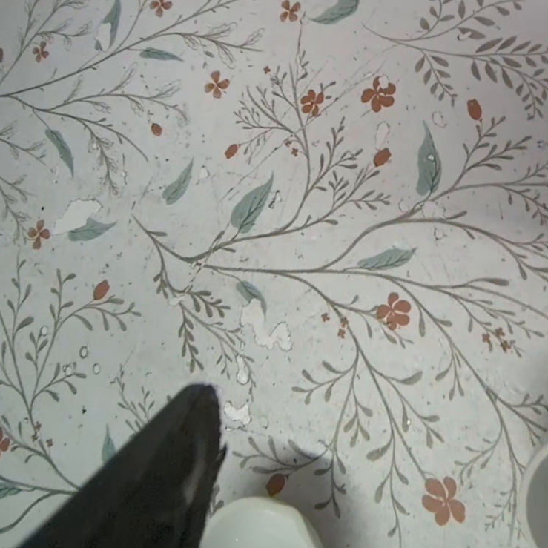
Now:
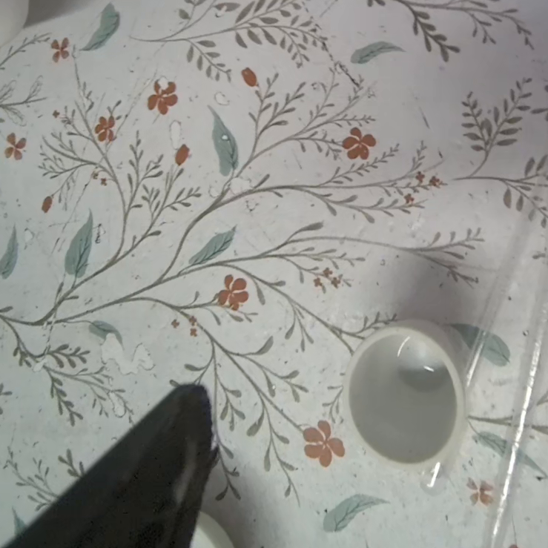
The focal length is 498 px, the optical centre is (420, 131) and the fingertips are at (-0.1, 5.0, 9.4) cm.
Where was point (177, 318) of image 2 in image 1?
[329, 313]
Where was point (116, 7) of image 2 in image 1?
out of view
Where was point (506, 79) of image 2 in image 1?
out of view
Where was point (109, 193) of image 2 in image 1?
[296, 165]
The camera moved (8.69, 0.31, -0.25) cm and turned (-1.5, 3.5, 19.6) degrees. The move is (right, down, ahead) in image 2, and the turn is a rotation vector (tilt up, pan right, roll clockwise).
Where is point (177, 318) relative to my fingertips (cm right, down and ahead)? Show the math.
Match in image 1: (329, 313)
Lens distortion: small
Corrected for the turn = (329, 313) rotated by (1.5, -3.5, -19.6) degrees = (363, 325)
Parallax in x = 363 − 177 = 186 px
Pixels from centre = 363 − 420 = -57 px
Depth = (focal length × move right − pixels from centre × move ahead) / parallax = (498 × 8.69 − (-57) × (-0.25)) / 186 = (4327.62 − 14.25) / 186 = 4313.37 / 186 = 23.2 cm
Right of the camera ≈ -11.3 cm
Down from the camera ≈ 8.2 cm
Offset = (right, down, depth) − fingertips = (-11.3, 8.2, 23.2) − (-0.1, 5.0, 9.4) = (-11.2, 3.2, 13.8) cm
Would the fingertips close on that exact spot? no
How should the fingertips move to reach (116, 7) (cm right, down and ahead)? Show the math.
Match in image 1: out of view, so can't triangulate
Estimated depth ≈ 25.5 cm
Right of the camera ≈ -15.6 cm
Down from the camera ≈ -5.9 cm
Offset = (right, down, depth) − fingertips = (-15.6, -5.9, 25.5) − (-0.1, 5.0, 9.4) = (-15.5, -10.9, 16.1) cm
Would the fingertips close on that exact spot? no
